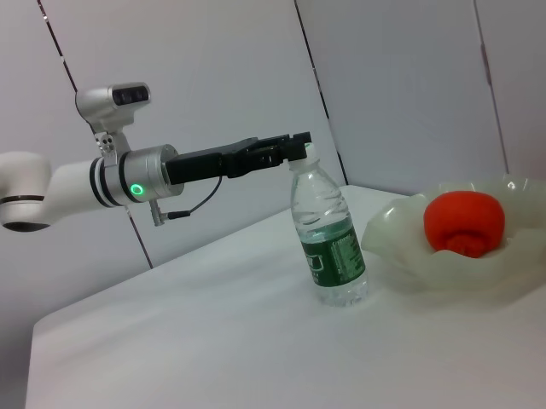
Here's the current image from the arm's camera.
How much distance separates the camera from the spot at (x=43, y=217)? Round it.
60 cm.
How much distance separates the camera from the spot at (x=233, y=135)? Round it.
93 cm.
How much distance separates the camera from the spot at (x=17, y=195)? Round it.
60 cm.
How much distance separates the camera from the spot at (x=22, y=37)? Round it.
78 cm.
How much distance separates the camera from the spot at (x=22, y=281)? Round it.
83 cm.
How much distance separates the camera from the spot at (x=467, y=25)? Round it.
60 cm.
